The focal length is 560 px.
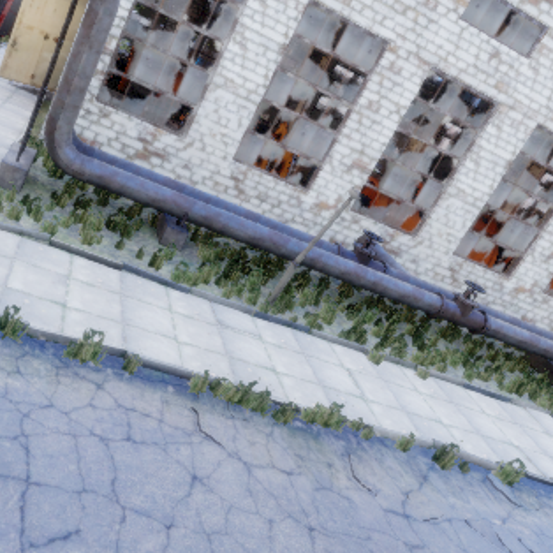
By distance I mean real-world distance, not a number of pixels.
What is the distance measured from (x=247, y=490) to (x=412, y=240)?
14.7 metres

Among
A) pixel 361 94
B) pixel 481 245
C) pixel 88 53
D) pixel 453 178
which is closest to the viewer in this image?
pixel 88 53

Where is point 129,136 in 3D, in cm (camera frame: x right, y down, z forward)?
(-444, -419, 1617)

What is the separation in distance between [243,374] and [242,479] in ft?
8.50

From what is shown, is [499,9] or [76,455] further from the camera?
[499,9]

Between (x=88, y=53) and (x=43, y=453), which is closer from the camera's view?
(x=43, y=453)

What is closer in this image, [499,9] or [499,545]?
[499,545]

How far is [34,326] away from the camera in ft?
25.3

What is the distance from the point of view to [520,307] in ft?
76.5

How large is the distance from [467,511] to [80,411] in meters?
6.44

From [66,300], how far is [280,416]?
12.9ft

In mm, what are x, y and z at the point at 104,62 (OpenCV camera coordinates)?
(-4878, -6043, 15044)

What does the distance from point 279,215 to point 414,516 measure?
1151 cm

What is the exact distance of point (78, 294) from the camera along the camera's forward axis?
9.35m

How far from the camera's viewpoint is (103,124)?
15.8 metres

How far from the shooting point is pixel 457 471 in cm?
1078

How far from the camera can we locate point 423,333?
1631cm

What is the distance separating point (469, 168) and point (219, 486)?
15.9 m

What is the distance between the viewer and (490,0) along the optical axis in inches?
878

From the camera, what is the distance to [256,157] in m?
21.6

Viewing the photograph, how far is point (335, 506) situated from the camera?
8036 millimetres

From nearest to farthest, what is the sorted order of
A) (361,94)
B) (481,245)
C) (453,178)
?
(361,94)
(453,178)
(481,245)

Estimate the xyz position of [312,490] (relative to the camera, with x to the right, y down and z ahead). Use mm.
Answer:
(431, 2915, 8074)
